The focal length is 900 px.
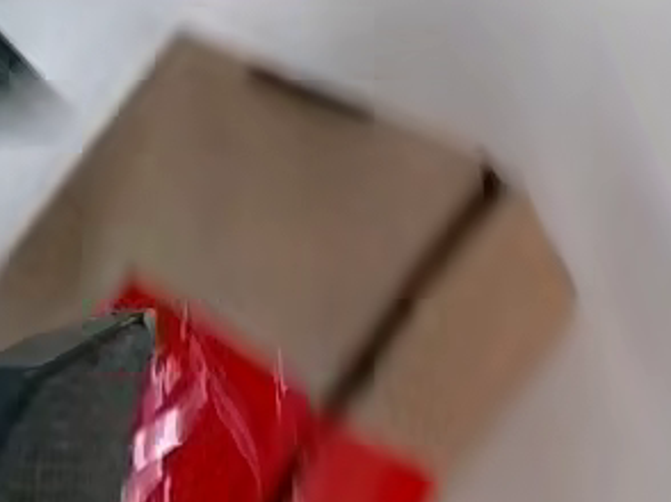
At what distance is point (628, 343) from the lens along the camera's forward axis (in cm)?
17.4

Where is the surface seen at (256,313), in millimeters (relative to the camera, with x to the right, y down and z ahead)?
(-13, 11, 156)

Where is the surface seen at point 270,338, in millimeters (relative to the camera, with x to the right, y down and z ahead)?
(-11, 14, 152)

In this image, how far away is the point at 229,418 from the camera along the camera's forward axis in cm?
14.2

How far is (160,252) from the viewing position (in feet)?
0.571

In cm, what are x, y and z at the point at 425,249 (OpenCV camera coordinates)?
(1.5, 0.0, 14.5)

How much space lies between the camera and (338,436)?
5.64 inches

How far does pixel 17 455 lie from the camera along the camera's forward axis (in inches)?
2.82

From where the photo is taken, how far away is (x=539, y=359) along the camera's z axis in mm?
180

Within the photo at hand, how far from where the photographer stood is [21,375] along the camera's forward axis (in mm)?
78

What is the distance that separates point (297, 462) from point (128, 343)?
4.9 cm

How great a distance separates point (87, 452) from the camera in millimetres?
87

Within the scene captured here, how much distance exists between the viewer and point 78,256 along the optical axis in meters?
0.186
